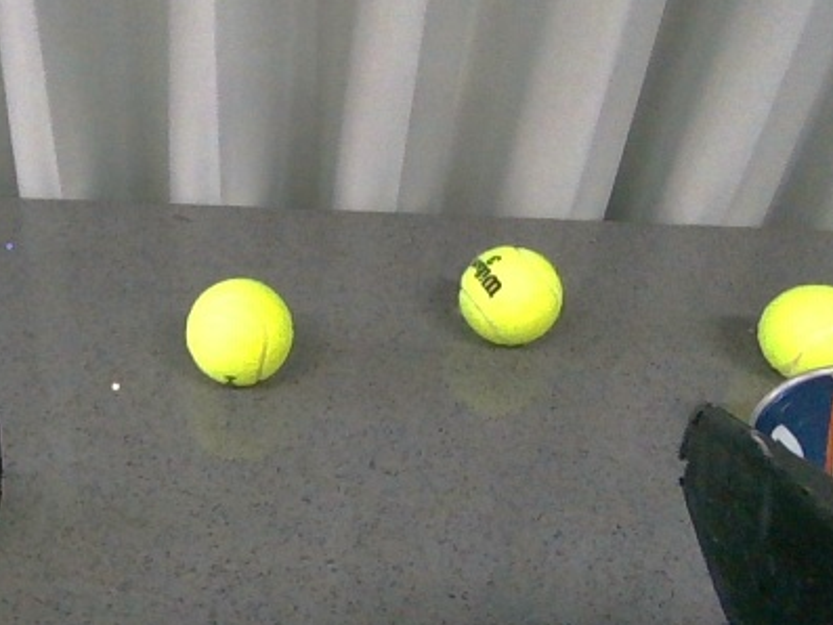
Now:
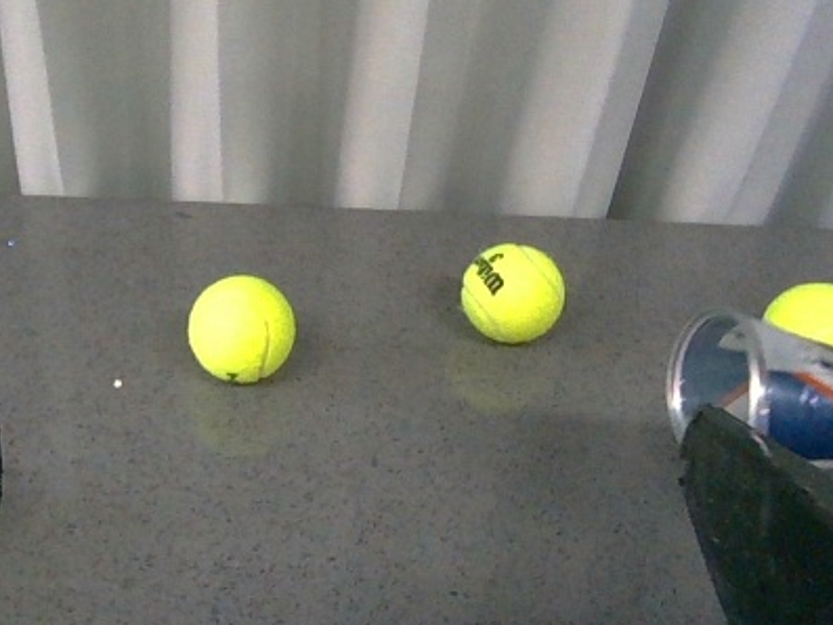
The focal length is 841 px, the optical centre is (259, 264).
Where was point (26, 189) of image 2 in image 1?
[24, 192]
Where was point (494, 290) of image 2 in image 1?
[491, 292]
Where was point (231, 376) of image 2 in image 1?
[229, 379]
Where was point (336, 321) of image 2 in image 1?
[334, 324]
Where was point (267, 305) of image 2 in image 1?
[265, 307]
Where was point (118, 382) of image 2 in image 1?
[116, 385]
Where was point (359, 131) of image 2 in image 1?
[357, 133]
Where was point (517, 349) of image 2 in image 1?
[514, 351]
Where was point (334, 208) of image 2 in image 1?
[333, 211]
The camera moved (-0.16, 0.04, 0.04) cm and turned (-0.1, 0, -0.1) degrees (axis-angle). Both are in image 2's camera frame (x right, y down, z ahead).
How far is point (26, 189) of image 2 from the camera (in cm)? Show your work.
Same point in image 1: (24, 192)
Lens distortion: small
With the camera's turn undone = (24, 192) rotated by (0.1, 0, 0.1) degrees = (24, 190)
Parallax in x = 24 − 26 = -2 px, too small to triangulate
Depth by eye ≈ 75.2 cm
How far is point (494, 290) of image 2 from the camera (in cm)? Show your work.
Same point in image 1: (491, 292)
Lens distortion: small
With the camera's turn undone = (491, 292) rotated by (0.1, 0, 0.1) degrees = (491, 291)
Parallax in x = 491 − 494 = -3 px, too small to triangulate
Depth by eye ≈ 56.2 cm
